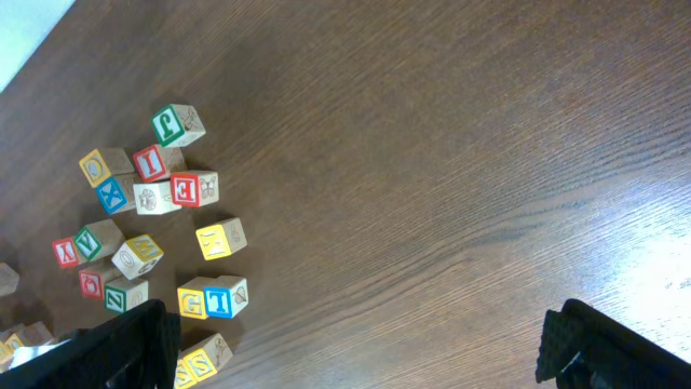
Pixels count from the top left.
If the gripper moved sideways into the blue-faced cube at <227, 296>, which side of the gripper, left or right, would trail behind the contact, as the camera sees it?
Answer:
right
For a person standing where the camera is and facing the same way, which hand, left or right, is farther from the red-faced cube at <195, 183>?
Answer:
right
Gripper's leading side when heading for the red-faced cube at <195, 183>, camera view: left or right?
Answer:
left
